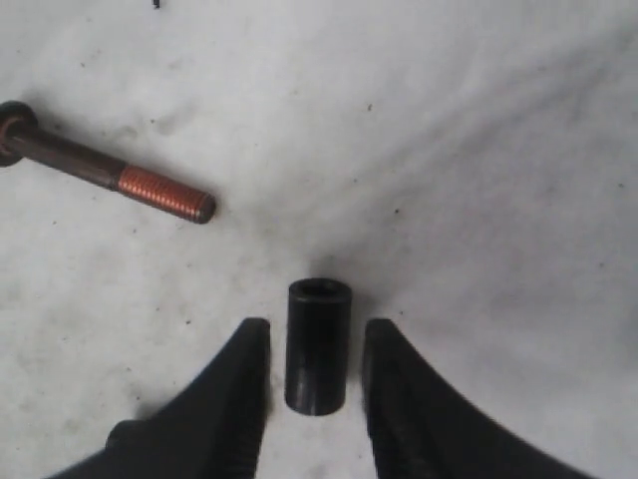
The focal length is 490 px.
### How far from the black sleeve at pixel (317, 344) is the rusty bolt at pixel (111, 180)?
~7.7 cm.

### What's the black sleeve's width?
~1.8 cm.

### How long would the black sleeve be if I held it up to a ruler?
~3.8 cm.

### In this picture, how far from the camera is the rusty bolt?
~14.5 cm.

